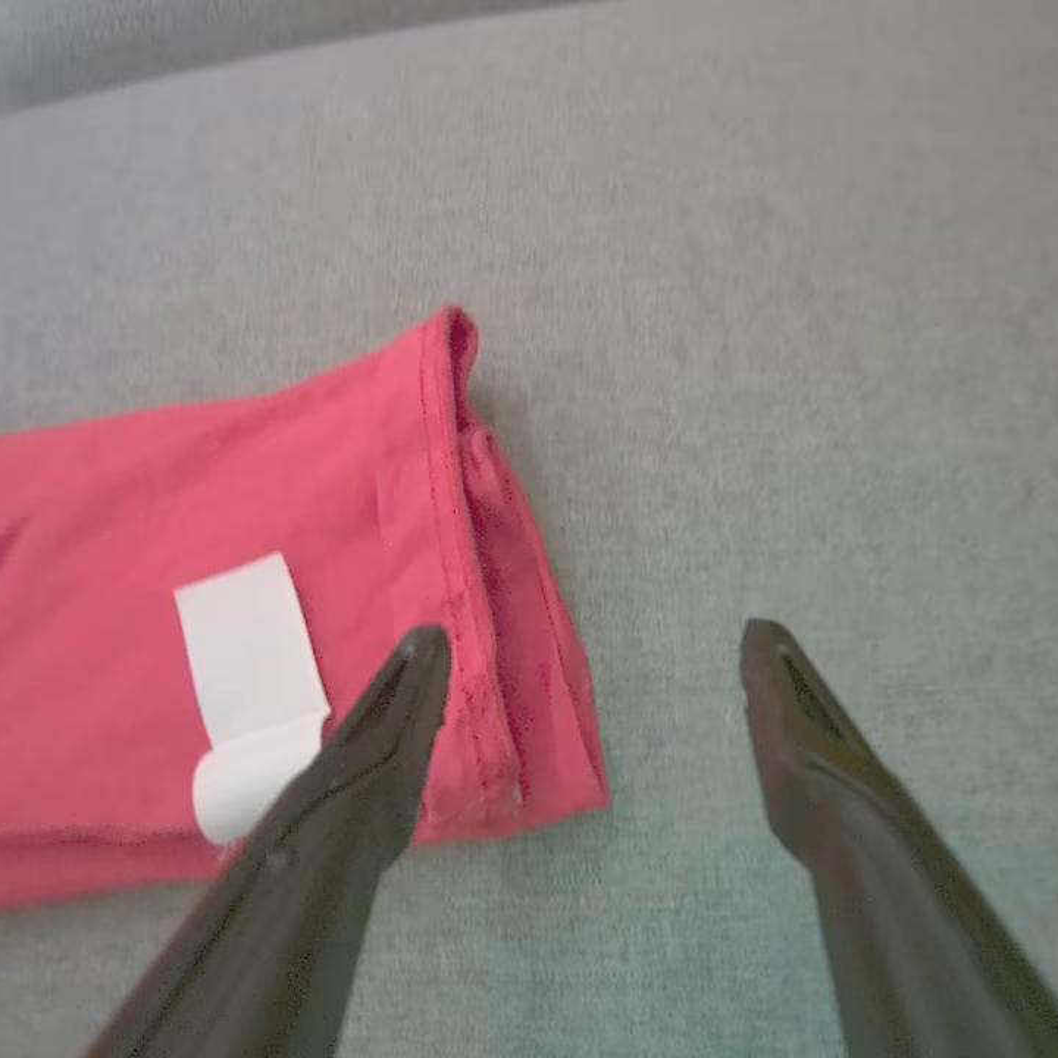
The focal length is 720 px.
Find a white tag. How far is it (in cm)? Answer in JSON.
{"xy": [244, 663], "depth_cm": 14.9}
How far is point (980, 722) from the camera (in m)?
0.16
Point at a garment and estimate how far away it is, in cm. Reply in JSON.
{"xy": [11, 588], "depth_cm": 16.3}
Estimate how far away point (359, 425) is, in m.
0.17
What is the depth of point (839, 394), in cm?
18.7
